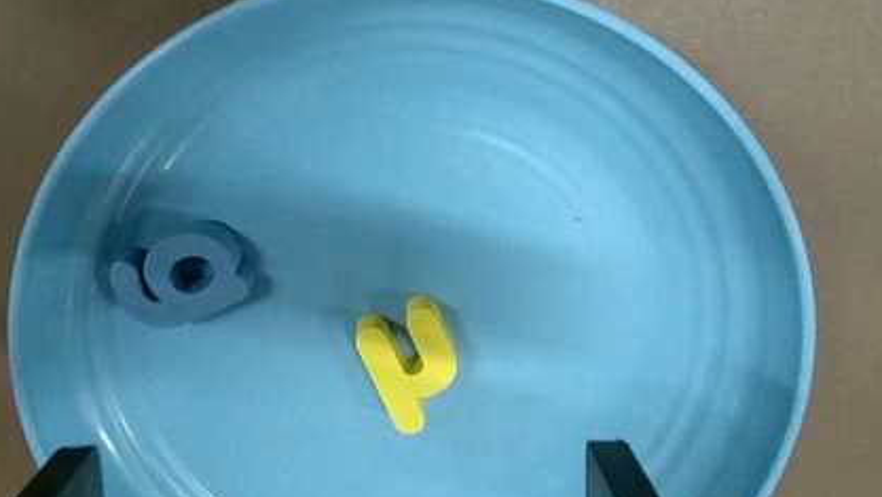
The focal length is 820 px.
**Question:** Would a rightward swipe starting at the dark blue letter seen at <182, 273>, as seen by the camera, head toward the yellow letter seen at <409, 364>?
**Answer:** Yes

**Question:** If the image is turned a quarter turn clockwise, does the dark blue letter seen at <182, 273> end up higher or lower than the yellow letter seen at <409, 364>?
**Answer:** Higher

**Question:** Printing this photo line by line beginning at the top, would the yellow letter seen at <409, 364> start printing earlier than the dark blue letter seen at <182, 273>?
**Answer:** No

